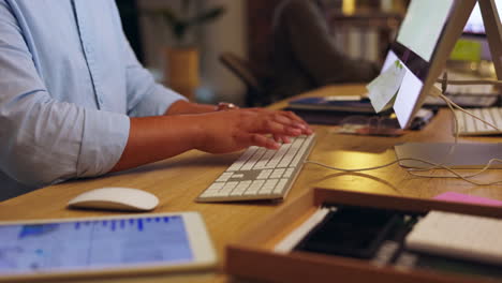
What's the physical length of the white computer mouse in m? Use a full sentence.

Based on the photo, the length of the white computer mouse is estimated at 0.110 metres.

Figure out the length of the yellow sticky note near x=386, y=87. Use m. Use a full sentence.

The overall length of the yellow sticky note near x=386, y=87 works out to 0.083 metres.

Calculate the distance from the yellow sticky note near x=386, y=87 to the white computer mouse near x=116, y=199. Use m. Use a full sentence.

As the crow flies, the yellow sticky note near x=386, y=87 to the white computer mouse near x=116, y=199 is 0.516 metres.

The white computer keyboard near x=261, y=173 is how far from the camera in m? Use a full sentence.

In this image, the depth of the white computer keyboard near x=261, y=173 is roughly 1.147 metres.

